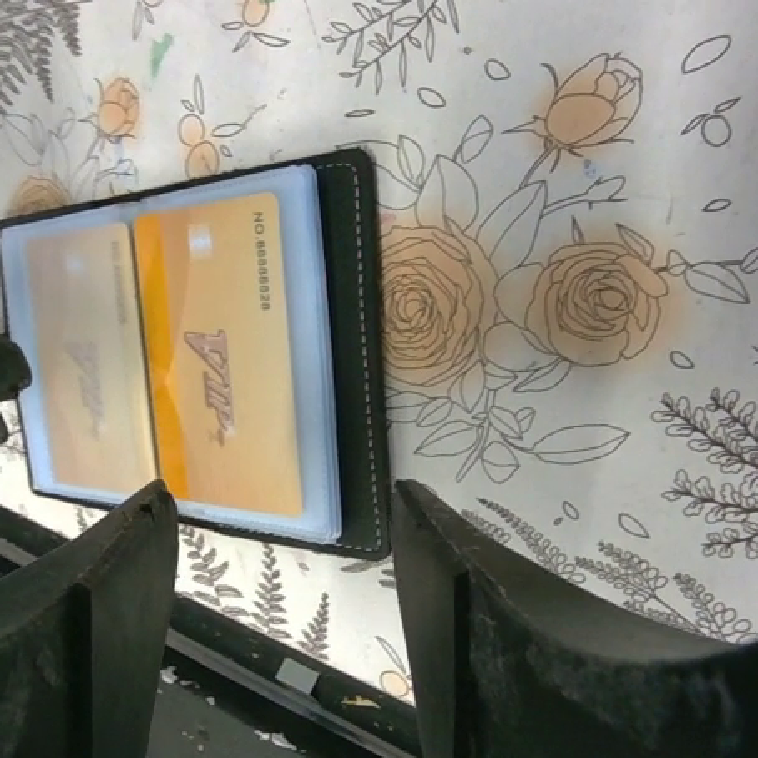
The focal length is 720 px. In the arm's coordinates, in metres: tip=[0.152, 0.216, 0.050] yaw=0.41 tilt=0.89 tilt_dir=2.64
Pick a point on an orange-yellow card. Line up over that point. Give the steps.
Orange-yellow card: pixel (209, 246)
Going straight down, the gripper lands at: (385, 453)
Offset right in the image ~ -0.052 m
Offset up in the image ~ 0.051 m
Image right, in the arm's axes = (cos(yaw), sin(yaw)) = (cos(0.41), sin(0.41)) = (0.917, 0.399)
Image up, in the arm's axes = (-sin(yaw), cos(yaw)) = (-0.399, 0.917)
Move = offset right * image right + offset up * image up = -0.052 * (0.917, 0.399) + 0.051 * (-0.399, 0.917) = (-0.068, 0.026) m
Target = tip + move = (0.152, 0.216) + (-0.068, 0.026) = (0.084, 0.242) m
Distance to move = sqrt((-0.068)**2 + 0.026**2) = 0.073 m
Lined up already (within 0.02 m)? 0.073 >= 0.02, so no
